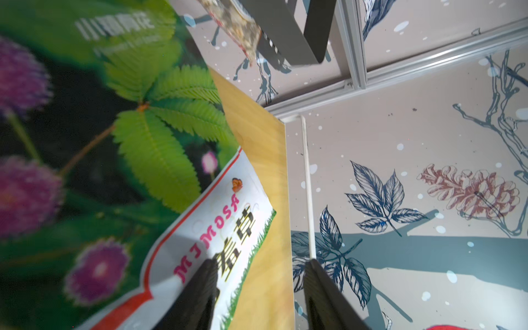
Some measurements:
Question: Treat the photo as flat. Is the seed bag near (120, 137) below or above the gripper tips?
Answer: above

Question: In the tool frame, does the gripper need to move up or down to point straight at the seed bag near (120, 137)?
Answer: up

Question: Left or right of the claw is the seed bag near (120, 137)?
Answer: left

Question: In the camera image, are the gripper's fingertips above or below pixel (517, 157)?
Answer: below

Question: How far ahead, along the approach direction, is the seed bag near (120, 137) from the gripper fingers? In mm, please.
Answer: 5

